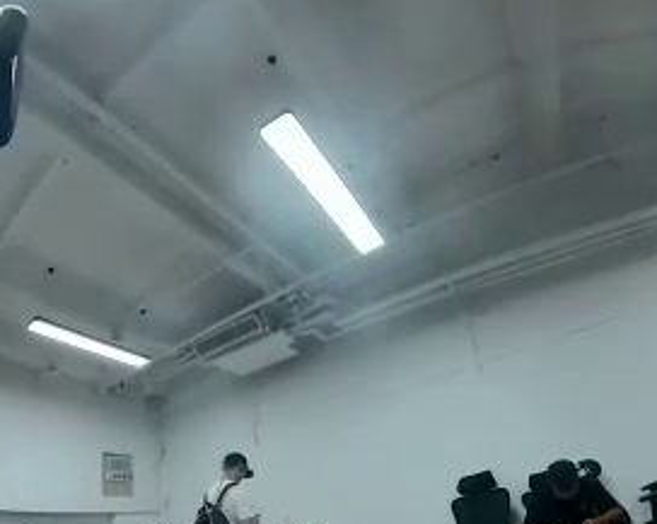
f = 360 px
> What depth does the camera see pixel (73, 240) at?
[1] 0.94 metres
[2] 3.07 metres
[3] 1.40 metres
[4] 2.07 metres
2
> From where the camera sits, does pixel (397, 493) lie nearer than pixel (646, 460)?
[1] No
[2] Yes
1
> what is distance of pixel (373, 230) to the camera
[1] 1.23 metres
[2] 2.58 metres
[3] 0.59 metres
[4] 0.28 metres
2
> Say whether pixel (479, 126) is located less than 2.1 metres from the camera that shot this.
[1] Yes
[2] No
2
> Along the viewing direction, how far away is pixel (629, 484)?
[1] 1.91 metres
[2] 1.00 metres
1
